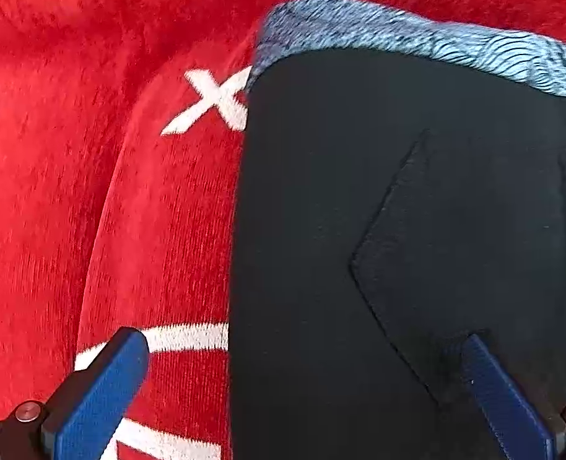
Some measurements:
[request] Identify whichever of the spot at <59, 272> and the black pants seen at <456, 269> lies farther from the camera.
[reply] The spot at <59, 272>.
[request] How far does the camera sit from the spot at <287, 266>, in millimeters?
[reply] Around 118 mm.
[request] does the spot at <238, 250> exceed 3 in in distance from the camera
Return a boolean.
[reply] True
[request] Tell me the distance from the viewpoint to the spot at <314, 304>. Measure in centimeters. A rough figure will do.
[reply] Around 11 cm.
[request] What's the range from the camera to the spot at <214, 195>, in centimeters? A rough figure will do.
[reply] Around 21 cm.
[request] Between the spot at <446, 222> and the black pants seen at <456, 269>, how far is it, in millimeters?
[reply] Around 17 mm.
